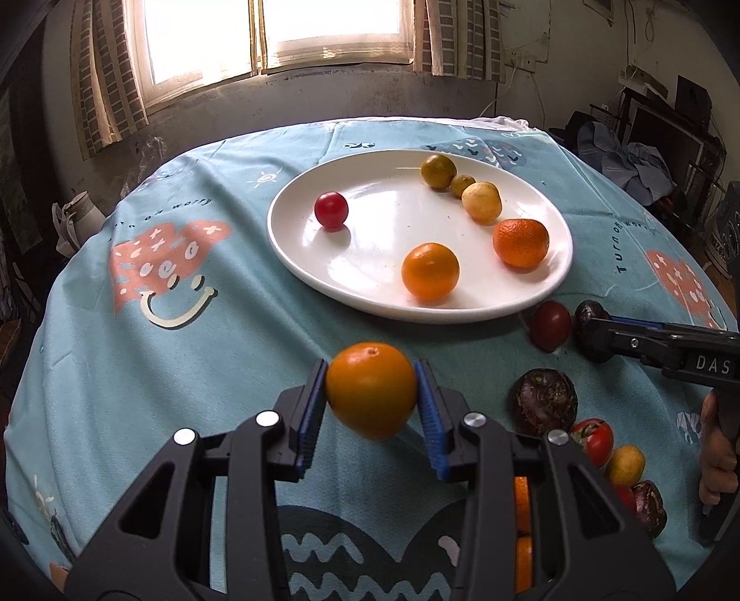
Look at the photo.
Question: If you use the dark fruit at <545, 401> as a reference, is the white plate at <397, 213> on the left or the right in the photo?
Answer: Left.

Question: Left or right: which way does the dark fruit at <545, 401> travel to reach the orange fruit at <371, 378> in this shot?
Answer: Left.

Question: does moving the orange fruit at <371, 378> to the white plate at <397, 213> mean bringing it closer to the camera or farther from the camera?
Answer: Farther.

Question: in the image, relative to the cherry tomato at <329, 207>, is the dark fruit at <545, 401> left or right?
Answer: Right.

Question: The dark fruit at <545, 401> doesn't move, so does the white plate at <397, 213> have to travel farther from the camera or closer to the camera to get to it?
Answer: Closer.

Question: Based on the photo, is the cherry tomato at <329, 207> too wide to grip with fingers that open to 4cm?
Answer: No.

Question: To get the cherry tomato at <329, 207> to the dark fruit at <545, 401>, which way does it have to go in the frame: down or up?
Answer: Down.

Question: Is the orange fruit at <371, 378> wider than 2.1cm across?
Answer: Yes.

